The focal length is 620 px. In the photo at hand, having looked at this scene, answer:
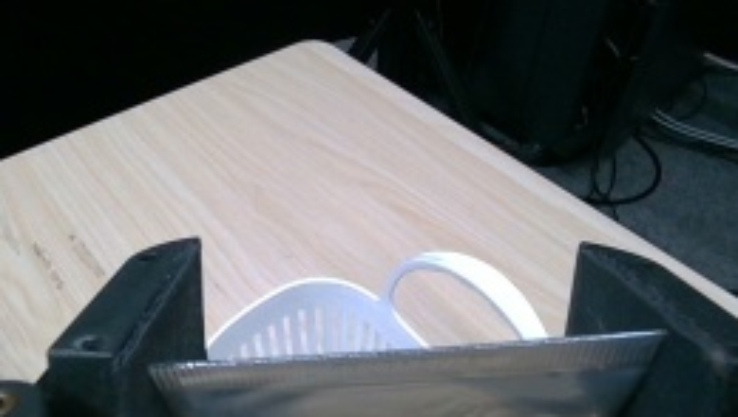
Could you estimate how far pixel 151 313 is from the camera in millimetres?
74

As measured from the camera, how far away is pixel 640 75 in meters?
1.405

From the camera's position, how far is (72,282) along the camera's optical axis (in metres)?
0.393

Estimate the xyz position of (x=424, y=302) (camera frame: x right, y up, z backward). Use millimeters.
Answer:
(35, -60, -397)

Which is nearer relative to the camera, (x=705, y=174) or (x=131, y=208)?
(x=131, y=208)

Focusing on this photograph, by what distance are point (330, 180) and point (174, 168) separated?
0.404 feet

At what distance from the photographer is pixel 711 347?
67 mm

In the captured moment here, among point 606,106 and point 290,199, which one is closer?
point 290,199

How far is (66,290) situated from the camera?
387 millimetres

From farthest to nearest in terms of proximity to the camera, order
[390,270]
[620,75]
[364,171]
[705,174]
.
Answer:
[705,174], [620,75], [364,171], [390,270]

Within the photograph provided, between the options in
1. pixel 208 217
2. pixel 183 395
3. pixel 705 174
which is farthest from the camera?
pixel 705 174

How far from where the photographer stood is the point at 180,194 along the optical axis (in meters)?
0.457

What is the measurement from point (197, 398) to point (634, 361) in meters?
0.051

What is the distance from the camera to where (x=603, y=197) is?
1.473 meters

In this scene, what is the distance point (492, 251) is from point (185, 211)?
221 mm

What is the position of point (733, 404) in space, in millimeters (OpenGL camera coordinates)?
(38, -20, -66)

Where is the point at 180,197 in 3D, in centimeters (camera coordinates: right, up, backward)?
(-14.2, 0.8, -45.5)

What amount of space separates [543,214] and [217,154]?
0.840 feet

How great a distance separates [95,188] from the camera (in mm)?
457

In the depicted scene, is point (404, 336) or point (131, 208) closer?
point (404, 336)

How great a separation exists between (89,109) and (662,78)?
1.306m

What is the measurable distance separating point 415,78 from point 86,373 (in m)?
1.535

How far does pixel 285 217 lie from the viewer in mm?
446
